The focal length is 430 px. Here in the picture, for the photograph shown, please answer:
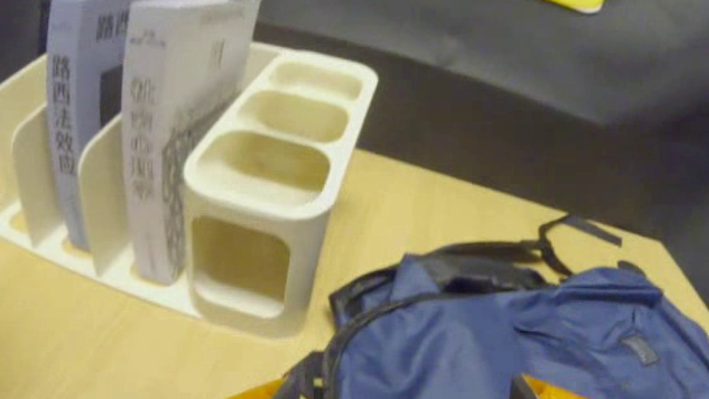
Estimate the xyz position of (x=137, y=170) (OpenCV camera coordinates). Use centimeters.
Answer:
(-15.6, -2.7, 28.0)

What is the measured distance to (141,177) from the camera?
0.927ft

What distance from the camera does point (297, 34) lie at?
67.0 centimetres

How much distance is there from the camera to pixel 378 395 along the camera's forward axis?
0.826ft

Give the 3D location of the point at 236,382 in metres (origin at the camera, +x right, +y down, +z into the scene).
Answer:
(-0.089, 0.147, 0.277)

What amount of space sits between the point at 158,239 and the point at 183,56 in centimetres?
15.7

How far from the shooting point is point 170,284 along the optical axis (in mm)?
347

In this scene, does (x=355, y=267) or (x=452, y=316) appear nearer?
(x=452, y=316)

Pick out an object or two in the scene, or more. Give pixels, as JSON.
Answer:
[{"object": "cream bookshelf rack", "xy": [279, 181]}]

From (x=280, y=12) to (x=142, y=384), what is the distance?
0.65m

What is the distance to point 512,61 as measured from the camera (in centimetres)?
59.2

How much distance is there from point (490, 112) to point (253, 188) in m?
0.46

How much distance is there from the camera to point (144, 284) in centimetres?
34.3

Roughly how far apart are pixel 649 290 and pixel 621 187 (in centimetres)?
31.3

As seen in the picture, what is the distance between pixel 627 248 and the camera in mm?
604

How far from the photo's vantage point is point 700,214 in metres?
0.59

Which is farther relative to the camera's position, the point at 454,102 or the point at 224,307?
the point at 454,102
